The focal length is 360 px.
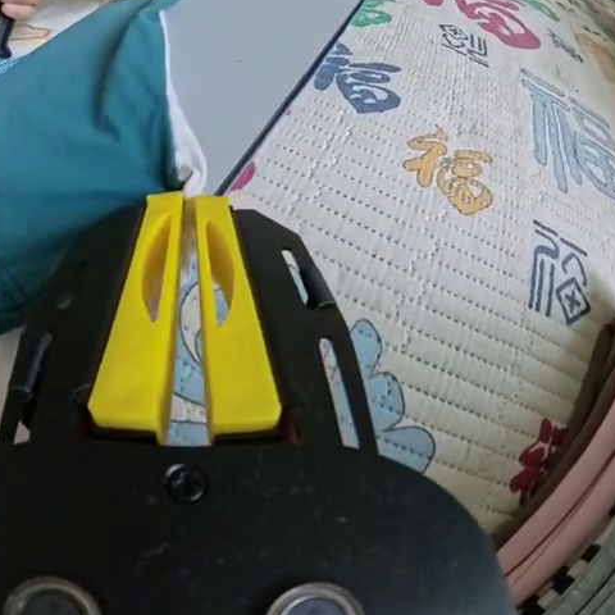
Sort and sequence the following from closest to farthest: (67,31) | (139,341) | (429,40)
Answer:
(139,341) < (67,31) < (429,40)

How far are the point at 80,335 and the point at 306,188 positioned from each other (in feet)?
0.66

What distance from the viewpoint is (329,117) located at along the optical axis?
270mm

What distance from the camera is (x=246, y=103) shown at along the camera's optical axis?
244 mm

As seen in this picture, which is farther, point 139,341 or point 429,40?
point 429,40

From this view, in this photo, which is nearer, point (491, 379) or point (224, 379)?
point (224, 379)

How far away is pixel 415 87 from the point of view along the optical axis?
30.3 cm

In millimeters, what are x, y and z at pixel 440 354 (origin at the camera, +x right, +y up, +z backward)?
(80, -30, -222)

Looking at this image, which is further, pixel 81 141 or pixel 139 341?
pixel 81 141

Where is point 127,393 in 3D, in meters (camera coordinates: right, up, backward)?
(-0.032, -0.018, -0.063)

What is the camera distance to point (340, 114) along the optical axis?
273 millimetres

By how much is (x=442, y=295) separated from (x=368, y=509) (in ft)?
0.65

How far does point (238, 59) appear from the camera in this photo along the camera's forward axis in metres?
0.26

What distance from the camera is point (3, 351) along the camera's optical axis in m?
0.16

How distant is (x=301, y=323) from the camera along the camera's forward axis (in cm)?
8.3

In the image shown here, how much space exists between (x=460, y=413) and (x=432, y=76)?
30.2 centimetres

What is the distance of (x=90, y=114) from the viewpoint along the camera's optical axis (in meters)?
0.20

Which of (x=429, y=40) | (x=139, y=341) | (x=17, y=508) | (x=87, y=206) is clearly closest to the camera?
(x=17, y=508)

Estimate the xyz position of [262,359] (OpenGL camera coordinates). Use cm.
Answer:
(-0.9, -1.1, -7.5)

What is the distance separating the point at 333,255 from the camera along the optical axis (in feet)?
0.75

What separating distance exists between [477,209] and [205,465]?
27.1 centimetres

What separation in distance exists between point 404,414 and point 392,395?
1.3 cm

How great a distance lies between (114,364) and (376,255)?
0.19m
